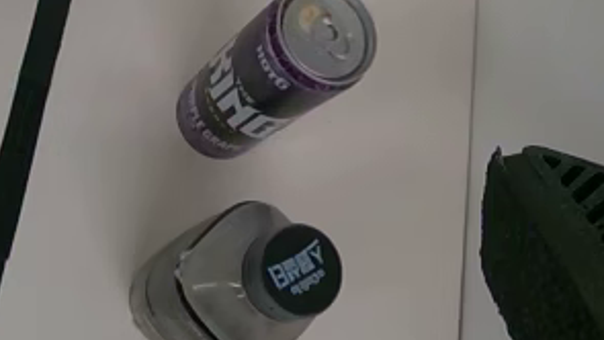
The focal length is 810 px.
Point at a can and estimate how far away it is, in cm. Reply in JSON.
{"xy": [304, 50], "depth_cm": 38.2}
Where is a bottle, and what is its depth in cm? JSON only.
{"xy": [232, 291], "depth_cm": 35.0}
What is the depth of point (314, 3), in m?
0.390
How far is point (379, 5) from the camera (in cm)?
59.7
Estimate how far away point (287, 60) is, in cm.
37.9
